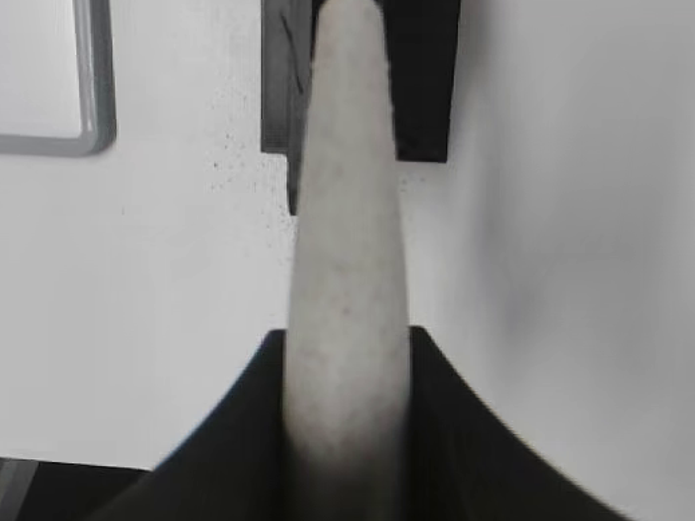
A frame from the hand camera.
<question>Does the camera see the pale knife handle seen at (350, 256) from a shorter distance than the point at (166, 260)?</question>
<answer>yes</answer>
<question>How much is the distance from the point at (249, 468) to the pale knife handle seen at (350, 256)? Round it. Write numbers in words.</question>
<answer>three centimetres</answer>
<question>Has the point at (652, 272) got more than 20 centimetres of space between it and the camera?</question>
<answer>yes</answer>
